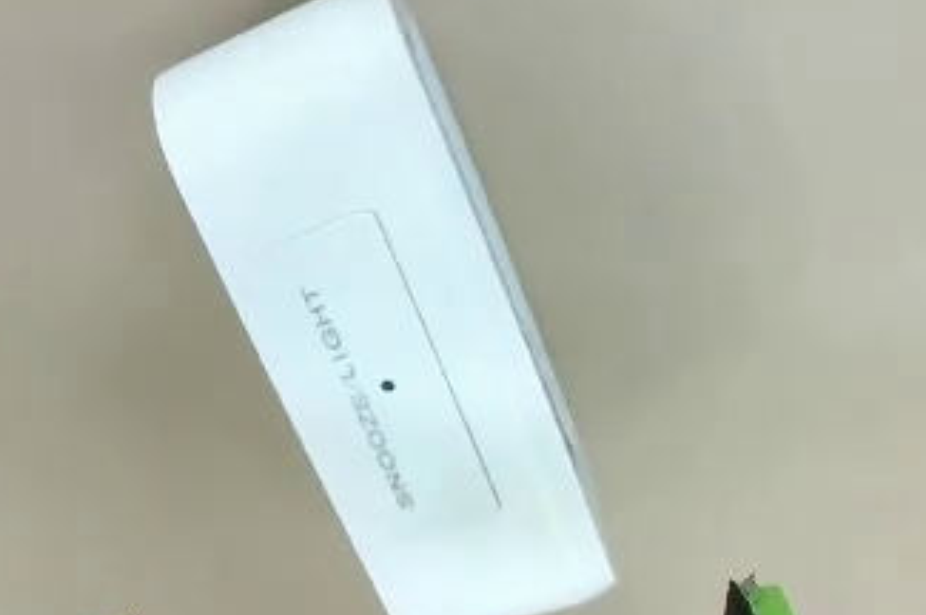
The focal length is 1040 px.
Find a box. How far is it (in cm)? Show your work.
Pixel: (383, 337)
Endpoints: (270, 376), (513, 272)
Span in pixels = sqrt((513 - 270)**2 + (376 - 272)**2) = 264 px
True span ~ 4.8 cm
Distance from the camera = focal length * true span / span in pixels = 1040 * 4.8 / 264 = 18.9 cm
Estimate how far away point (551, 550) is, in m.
0.20
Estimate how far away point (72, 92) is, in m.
0.25
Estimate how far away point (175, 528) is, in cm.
28.6
